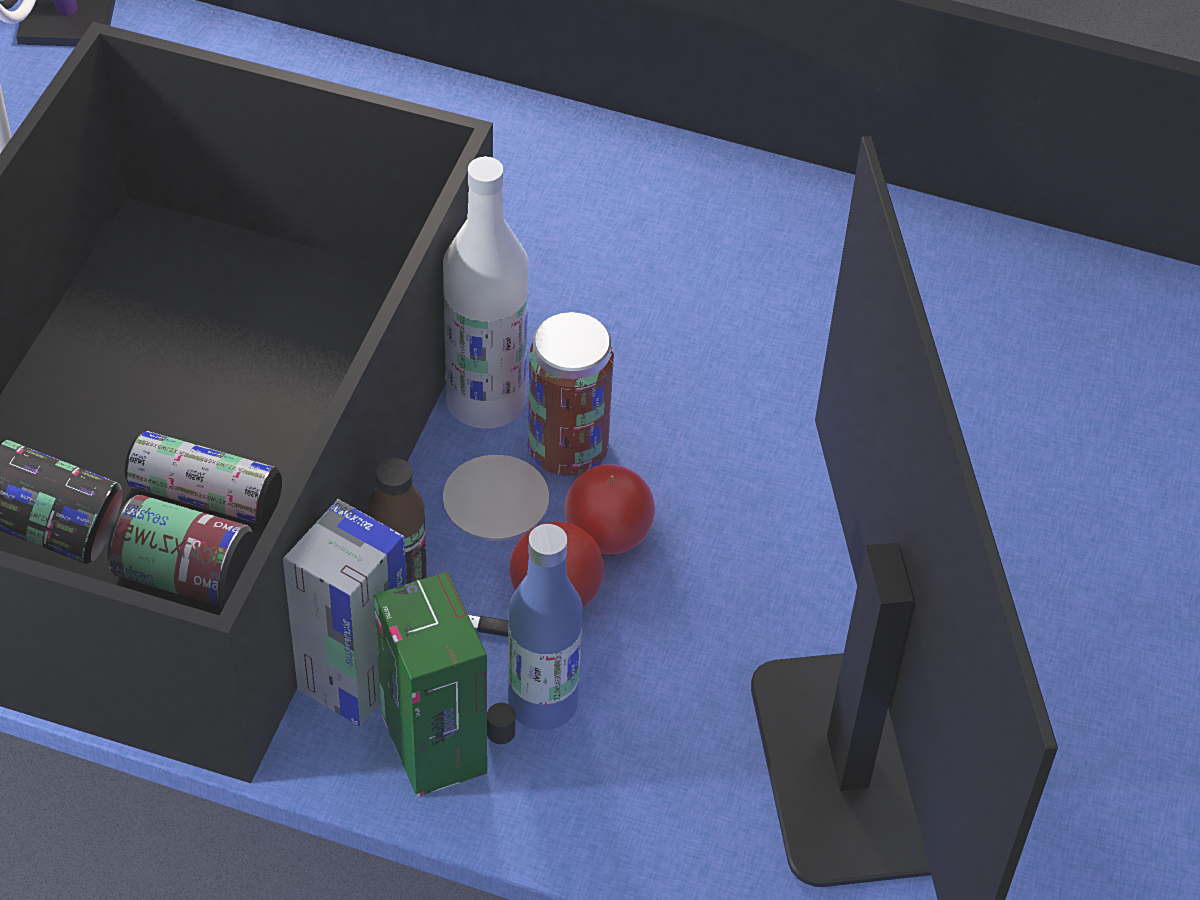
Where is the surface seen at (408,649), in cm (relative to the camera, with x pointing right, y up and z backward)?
(-15.0, -15.6, -186.2)

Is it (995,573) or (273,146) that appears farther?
(273,146)

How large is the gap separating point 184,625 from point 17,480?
260mm

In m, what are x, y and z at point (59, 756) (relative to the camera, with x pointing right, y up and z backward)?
(-0.635, -0.360, -2.799)

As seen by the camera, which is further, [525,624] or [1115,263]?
[1115,263]

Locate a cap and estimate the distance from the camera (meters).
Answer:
[501,723], 1.999 meters

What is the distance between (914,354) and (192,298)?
0.870m

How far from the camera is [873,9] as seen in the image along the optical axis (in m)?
2.299

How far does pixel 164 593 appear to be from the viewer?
2.100 meters

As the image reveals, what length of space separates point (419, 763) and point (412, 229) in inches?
23.35

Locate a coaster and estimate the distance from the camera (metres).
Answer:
(495, 497), 2.180 metres

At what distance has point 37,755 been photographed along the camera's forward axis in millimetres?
2799

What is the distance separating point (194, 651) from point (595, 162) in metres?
0.824

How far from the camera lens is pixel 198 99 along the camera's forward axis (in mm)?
2262

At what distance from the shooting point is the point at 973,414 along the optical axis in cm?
226.8

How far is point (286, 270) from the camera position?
2350mm

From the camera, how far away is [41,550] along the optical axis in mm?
2125

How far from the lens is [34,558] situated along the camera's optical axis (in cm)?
211.9

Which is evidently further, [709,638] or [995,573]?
[709,638]
